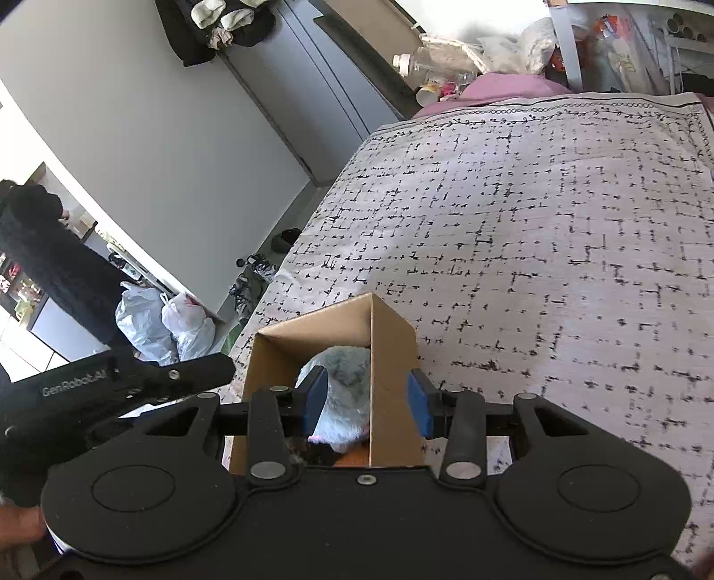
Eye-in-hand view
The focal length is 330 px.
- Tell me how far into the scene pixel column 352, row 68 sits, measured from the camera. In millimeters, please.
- 1096 mm.
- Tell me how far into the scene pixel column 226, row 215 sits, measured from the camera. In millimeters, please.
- 1388 mm.
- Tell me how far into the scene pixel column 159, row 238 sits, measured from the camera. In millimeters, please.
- 1145 mm.
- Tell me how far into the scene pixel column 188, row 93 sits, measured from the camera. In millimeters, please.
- 1115 mm.
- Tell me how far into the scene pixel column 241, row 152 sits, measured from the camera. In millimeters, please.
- 1403 mm.
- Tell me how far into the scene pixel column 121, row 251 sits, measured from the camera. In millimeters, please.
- 1224 mm.
